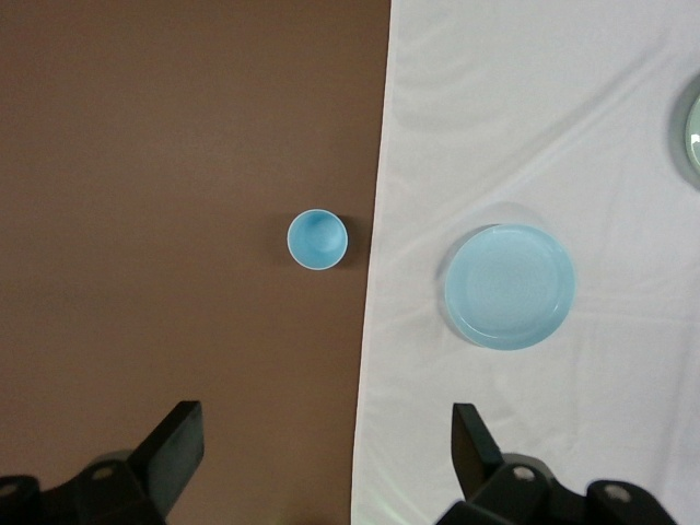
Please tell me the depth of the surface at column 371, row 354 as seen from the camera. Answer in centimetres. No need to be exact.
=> around 64 cm
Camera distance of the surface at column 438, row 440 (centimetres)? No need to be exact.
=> around 66 cm
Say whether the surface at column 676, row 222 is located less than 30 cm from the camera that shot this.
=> no
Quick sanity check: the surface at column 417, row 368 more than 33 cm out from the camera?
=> yes
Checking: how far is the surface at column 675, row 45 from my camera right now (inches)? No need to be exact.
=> around 22 in
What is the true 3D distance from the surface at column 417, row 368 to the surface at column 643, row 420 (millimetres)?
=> around 358 mm
